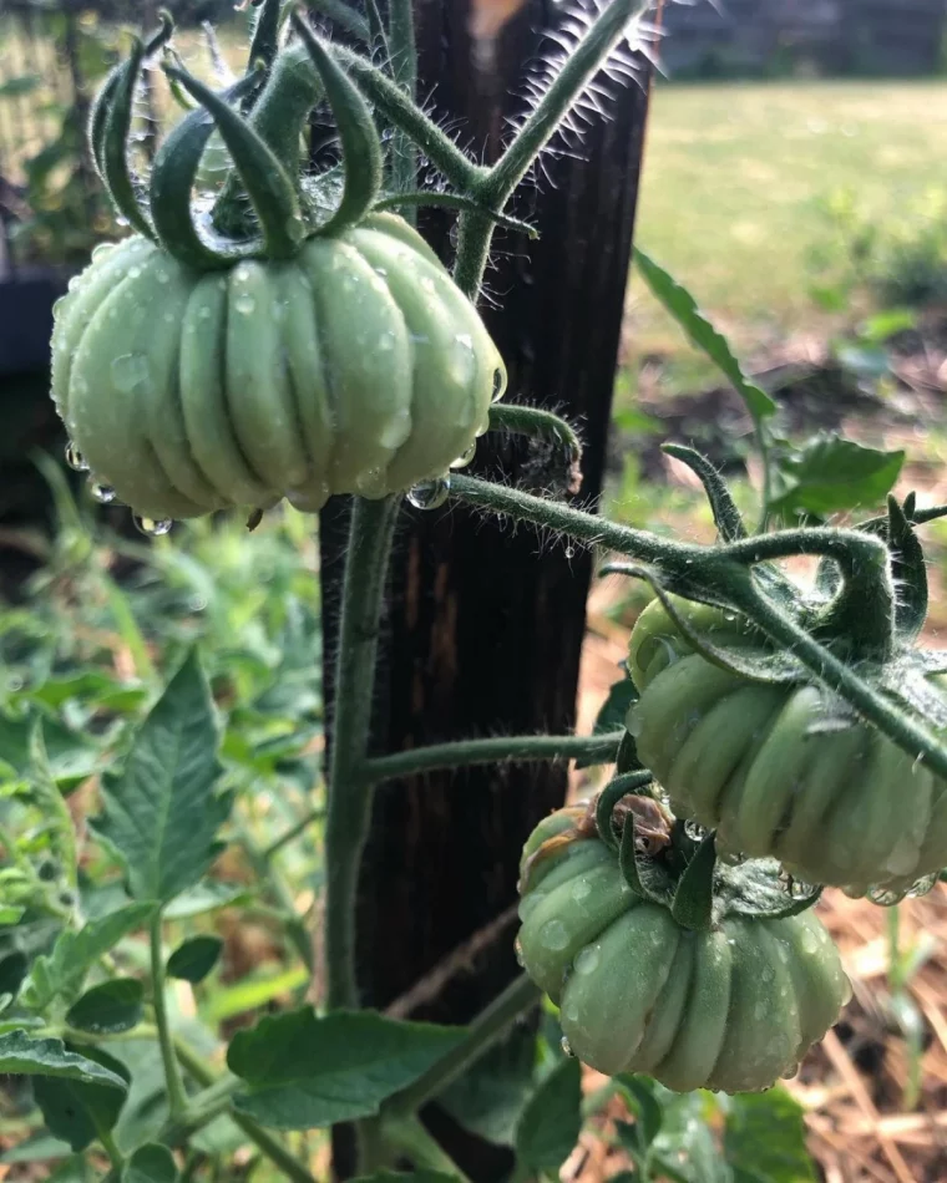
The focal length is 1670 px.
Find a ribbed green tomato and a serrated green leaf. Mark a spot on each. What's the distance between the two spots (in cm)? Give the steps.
Ribbed green tomato: pixel (273, 371), depth ~ 24.4 cm
Serrated green leaf: pixel (167, 792), depth ~ 38.4 cm
Offset in the image plane ~ 8.9 cm
Depth offset = 38.4 - 24.4 = 14.0 cm
Distance = sqrt(offset in the image plane**2 + depth offset**2) = sqrt(8.9**2 + 14.0**2) = 16.6 cm
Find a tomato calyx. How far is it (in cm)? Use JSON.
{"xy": [684, 862], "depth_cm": 30.6}
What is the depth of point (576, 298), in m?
0.38
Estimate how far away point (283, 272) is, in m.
0.25
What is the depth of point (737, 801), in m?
0.26
